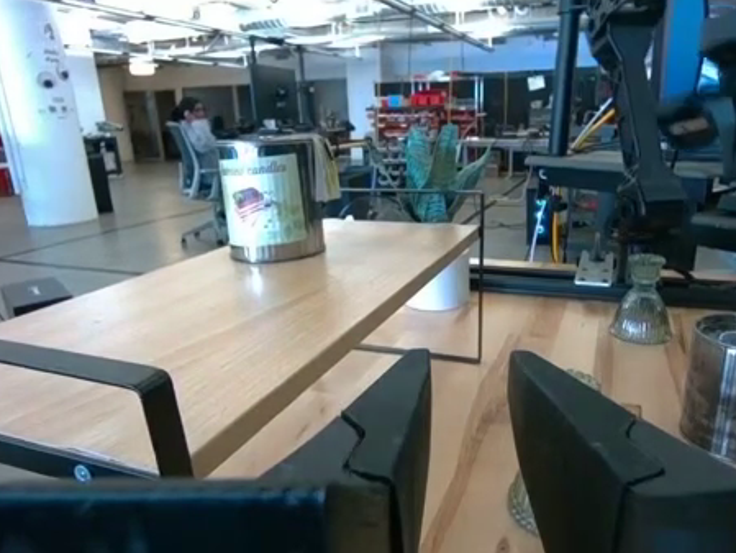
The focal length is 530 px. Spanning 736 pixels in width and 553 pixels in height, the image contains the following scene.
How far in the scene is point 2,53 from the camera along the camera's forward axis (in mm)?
3717

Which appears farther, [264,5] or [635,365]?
[264,5]

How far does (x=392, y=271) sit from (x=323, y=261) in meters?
0.058

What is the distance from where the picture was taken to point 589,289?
0.675 meters

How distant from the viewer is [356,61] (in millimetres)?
4188

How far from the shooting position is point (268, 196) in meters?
0.388

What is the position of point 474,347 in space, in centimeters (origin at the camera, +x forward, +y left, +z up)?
(57.1, -11.7, -7.7)

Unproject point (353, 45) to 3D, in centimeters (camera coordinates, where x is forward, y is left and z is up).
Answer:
(418.7, 10.6, 181.1)

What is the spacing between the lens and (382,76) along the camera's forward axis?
4.269 meters

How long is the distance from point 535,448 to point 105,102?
5175 millimetres

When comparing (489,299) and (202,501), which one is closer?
(202,501)

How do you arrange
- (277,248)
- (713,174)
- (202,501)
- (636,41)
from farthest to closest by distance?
1. (713,174)
2. (636,41)
3. (277,248)
4. (202,501)

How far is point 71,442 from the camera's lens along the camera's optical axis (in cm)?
19.3

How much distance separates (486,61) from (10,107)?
3.388m

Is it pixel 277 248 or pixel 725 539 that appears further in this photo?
pixel 277 248

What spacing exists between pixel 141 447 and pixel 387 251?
25.8 centimetres

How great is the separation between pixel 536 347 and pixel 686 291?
242mm

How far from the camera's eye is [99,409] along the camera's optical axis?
214 mm

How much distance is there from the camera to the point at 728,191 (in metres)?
0.831

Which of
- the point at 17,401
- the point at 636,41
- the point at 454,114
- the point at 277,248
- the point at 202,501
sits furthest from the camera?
the point at 454,114

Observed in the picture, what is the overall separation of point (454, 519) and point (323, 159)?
259mm

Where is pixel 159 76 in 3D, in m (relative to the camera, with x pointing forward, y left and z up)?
(4.474, 1.670, 1.620)

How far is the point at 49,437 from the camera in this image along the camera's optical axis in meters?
0.196
